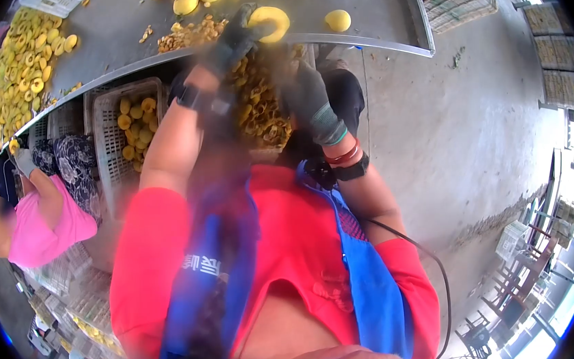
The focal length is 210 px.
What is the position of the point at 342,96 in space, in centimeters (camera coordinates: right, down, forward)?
(11.4, -17.0, 39.8)

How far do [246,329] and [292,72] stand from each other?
320 millimetres

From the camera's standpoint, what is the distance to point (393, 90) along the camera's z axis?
0.86 metres

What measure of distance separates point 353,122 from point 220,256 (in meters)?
0.39

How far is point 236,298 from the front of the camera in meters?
0.16

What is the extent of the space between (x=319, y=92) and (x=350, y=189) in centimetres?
17.8

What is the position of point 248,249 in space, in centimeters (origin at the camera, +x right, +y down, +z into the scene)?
(-3.9, 7.2, 20.7)

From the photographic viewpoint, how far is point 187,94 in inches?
11.13

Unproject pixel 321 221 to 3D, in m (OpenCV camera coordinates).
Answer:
(0.049, 0.061, 0.299)

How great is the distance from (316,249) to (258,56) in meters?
0.65

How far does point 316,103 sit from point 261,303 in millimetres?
263

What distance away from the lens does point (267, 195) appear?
340 mm

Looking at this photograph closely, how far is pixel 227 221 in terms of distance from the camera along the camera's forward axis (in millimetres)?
232

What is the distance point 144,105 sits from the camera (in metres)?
0.70

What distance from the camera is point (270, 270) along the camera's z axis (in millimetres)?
214

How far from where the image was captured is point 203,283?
16.3 cm

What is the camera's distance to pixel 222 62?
0.28 metres
